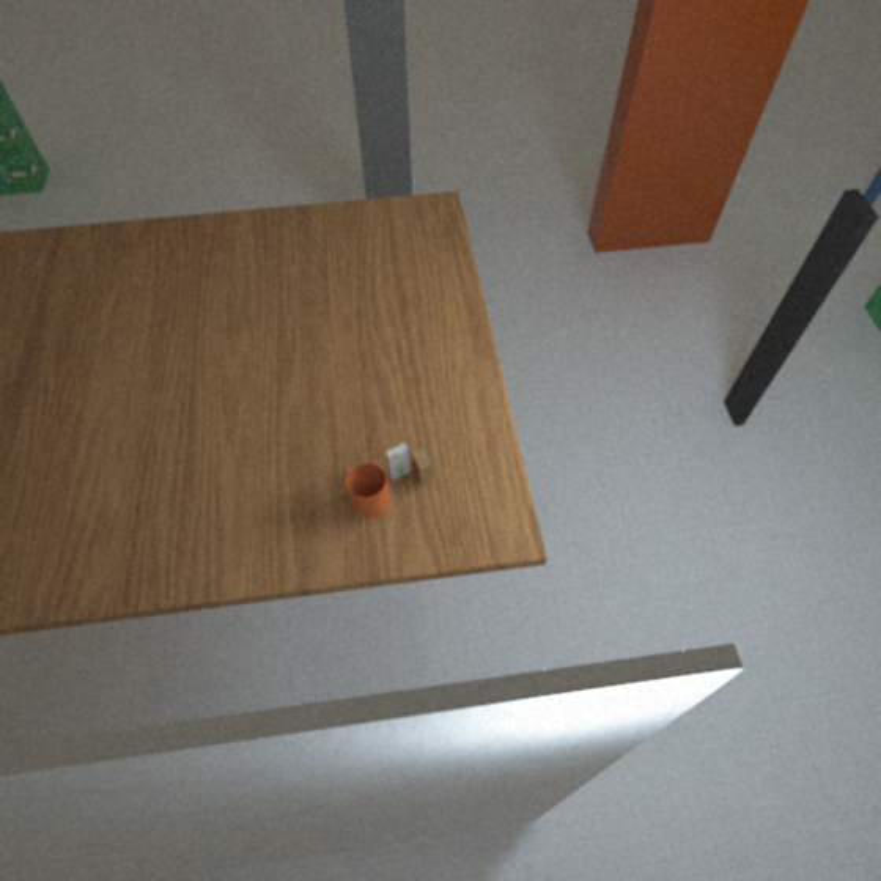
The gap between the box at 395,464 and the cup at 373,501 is 2.1 cm.
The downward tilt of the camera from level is 57°.
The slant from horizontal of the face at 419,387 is 0°.
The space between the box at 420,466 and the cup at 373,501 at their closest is 5.9 cm.
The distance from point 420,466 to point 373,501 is 10.5 cm.
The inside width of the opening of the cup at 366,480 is 6.7 cm.
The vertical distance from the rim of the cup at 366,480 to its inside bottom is 7.4 cm.
